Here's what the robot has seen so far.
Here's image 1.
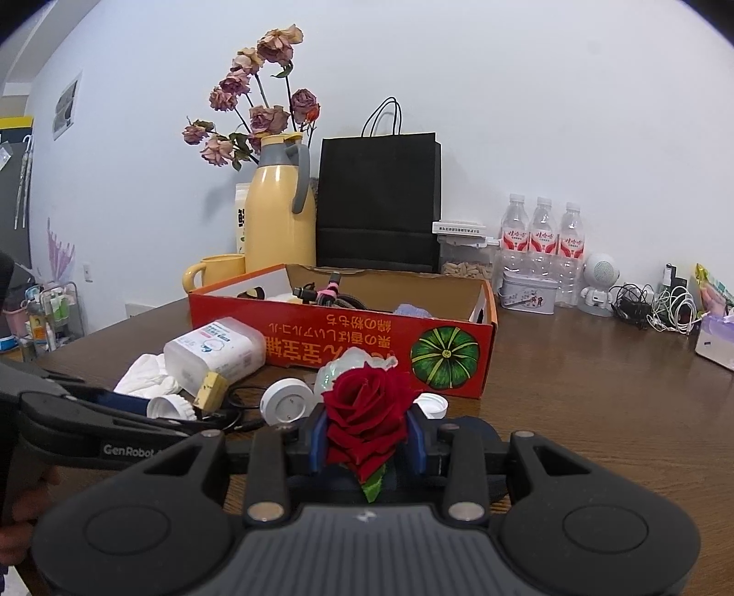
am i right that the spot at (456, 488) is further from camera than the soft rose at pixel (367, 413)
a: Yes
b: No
b
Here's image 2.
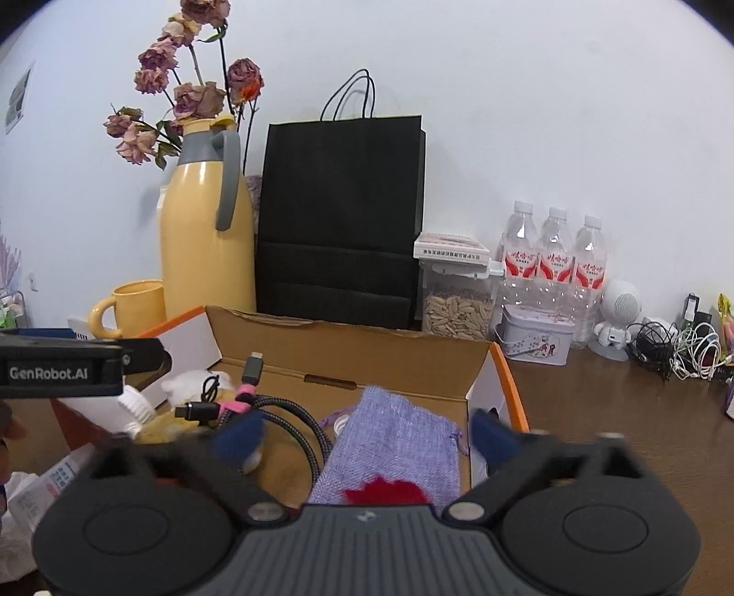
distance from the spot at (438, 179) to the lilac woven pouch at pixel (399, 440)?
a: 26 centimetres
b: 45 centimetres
b
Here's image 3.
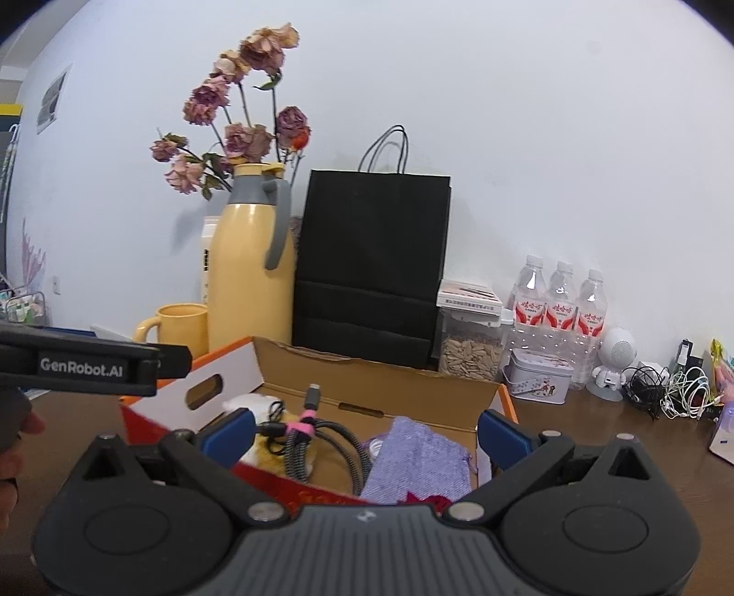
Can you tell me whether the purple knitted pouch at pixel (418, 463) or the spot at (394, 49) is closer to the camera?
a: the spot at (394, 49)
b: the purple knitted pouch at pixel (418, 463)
b
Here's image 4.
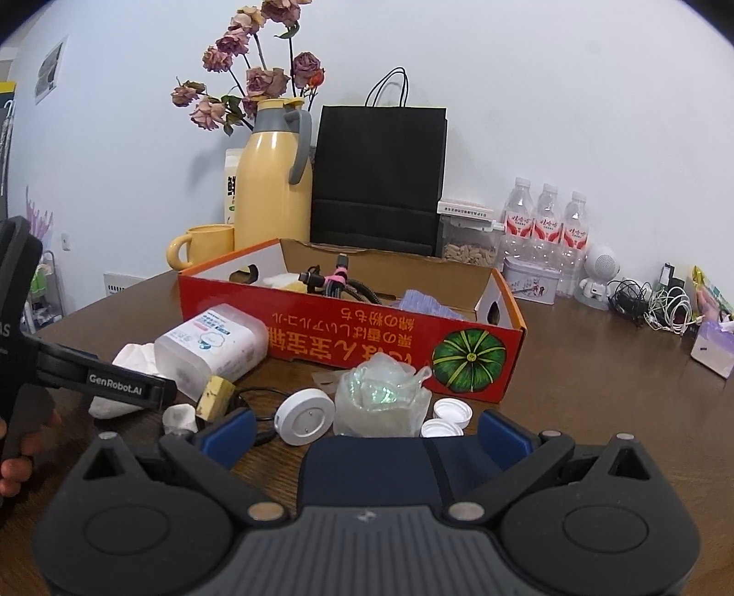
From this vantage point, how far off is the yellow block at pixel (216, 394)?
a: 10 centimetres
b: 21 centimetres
b
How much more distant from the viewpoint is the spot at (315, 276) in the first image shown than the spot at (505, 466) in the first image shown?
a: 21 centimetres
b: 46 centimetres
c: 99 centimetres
b
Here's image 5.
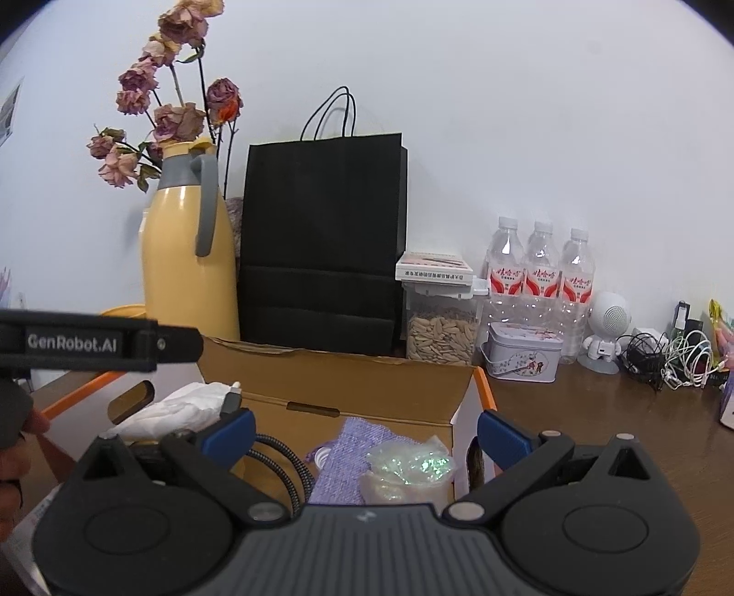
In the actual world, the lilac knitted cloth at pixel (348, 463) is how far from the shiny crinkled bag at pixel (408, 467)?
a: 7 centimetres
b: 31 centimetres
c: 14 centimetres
a
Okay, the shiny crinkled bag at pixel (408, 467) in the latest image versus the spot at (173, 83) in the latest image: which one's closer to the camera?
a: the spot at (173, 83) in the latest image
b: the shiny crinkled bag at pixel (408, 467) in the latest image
b
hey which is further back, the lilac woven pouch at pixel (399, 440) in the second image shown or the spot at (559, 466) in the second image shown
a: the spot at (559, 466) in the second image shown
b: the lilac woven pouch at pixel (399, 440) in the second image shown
b
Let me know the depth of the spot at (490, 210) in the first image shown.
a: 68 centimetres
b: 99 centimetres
a
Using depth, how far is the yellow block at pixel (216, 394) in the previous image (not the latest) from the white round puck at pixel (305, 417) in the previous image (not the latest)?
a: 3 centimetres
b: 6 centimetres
b
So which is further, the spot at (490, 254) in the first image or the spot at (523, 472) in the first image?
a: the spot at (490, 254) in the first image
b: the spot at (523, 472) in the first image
a
